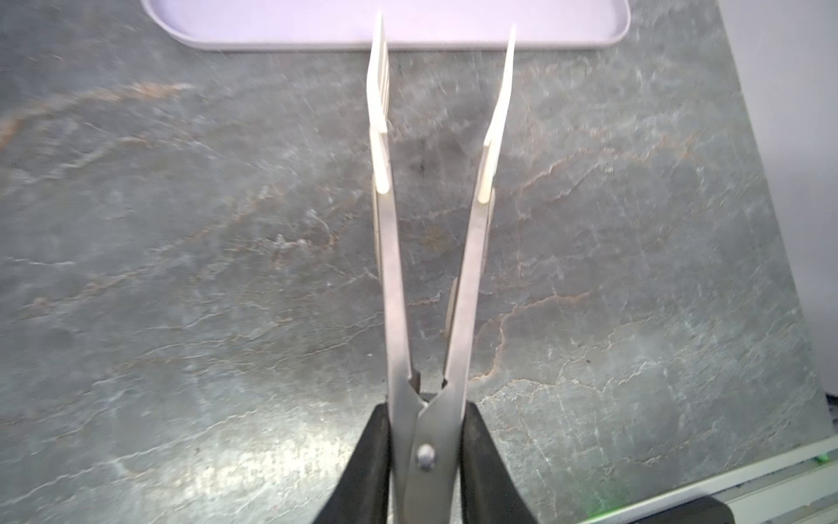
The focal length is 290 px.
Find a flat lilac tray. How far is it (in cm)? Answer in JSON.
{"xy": [272, 40], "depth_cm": 20.8}
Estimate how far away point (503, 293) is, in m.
0.217
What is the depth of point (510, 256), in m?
0.223
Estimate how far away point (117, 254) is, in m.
0.172
